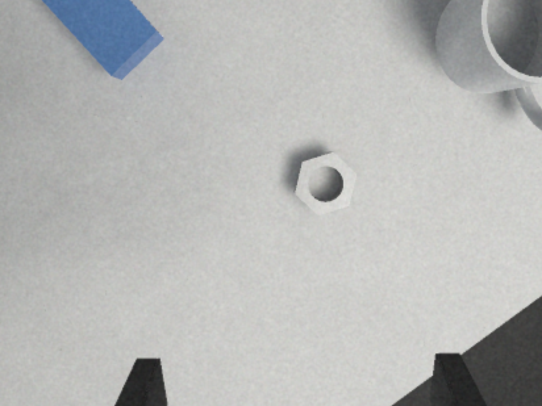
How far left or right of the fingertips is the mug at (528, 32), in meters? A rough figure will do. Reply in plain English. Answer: The TCP must translate sideways to align with the mug at (528, 32), by 0.16 meters to the right.
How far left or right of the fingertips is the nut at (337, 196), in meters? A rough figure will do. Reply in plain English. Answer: The TCP must translate sideways to align with the nut at (337, 196), by 0.03 meters to the right.
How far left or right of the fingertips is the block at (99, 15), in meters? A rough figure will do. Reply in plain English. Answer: The TCP must translate sideways to align with the block at (99, 15), by 0.12 meters to the left.
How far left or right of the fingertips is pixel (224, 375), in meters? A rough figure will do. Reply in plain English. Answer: The TCP must translate sideways to align with pixel (224, 375), by 0.05 meters to the left.
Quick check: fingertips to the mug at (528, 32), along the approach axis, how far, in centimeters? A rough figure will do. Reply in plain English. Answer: The approach-axis offset between the TCP and the mug at (528, 32) is 28 centimeters.
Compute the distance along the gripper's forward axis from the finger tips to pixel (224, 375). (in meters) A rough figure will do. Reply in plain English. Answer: The forward distance from the fingertips along the gripper's pointing direction to pixel (224, 375) is 0.21 meters.
